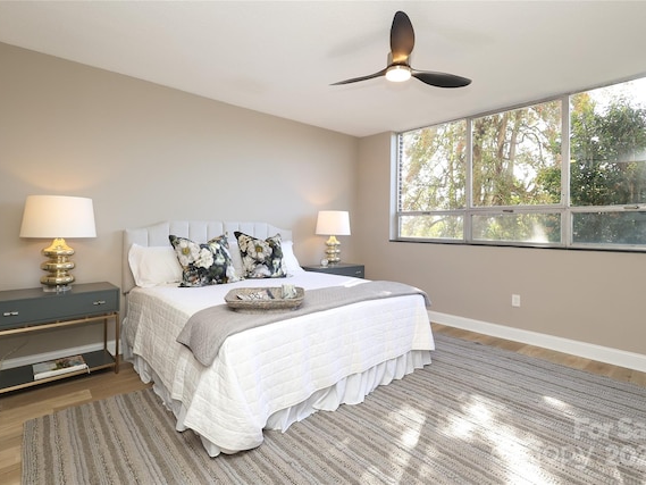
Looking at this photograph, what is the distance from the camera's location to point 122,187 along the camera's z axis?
10.2ft

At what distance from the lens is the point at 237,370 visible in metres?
1.70

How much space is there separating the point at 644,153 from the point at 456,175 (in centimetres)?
168

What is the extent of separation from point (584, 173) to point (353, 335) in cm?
271

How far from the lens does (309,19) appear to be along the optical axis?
7.23 ft

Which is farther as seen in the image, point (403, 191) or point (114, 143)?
point (403, 191)

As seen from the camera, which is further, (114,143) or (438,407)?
(114,143)

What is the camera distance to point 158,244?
3.21 m

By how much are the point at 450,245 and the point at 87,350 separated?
3755 mm

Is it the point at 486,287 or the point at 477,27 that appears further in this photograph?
the point at 486,287

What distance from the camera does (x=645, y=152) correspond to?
2.87 metres

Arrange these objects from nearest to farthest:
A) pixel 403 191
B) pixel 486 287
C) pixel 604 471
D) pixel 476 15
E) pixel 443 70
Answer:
pixel 604 471 < pixel 476 15 < pixel 443 70 < pixel 486 287 < pixel 403 191

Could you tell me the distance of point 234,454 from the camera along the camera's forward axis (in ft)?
5.77

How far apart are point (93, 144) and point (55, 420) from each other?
2.10 metres

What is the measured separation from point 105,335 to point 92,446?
1404 millimetres

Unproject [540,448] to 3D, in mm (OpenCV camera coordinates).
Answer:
(1148, 1082, 1825)

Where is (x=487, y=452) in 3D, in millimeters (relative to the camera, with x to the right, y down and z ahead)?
(851, 1085, 1795)

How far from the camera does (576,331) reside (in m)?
3.20

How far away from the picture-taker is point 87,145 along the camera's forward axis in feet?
9.67

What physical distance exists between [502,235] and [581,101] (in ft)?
4.69

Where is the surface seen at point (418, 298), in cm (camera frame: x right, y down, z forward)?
(77, 45, 280)

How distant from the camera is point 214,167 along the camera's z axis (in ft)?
12.0

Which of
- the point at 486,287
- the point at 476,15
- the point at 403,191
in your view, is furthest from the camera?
the point at 403,191
